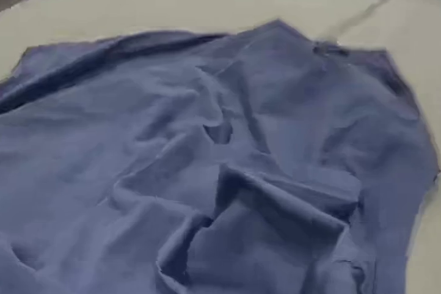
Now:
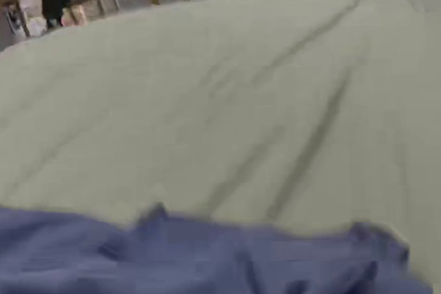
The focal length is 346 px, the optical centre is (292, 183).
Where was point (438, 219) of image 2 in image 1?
out of view
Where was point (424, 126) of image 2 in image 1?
out of view
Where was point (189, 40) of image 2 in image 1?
[216, 13]
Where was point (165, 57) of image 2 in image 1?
[191, 28]
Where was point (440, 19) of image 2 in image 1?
out of view
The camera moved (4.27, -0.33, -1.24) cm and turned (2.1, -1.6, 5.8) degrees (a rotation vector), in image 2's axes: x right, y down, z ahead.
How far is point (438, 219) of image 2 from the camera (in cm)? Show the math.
Match in image 1: out of view, so can't triangulate
Depth ≈ 23.8 cm
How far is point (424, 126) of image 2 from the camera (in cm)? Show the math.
Match in image 1: out of view, so can't triangulate
Depth ≈ 32.5 cm
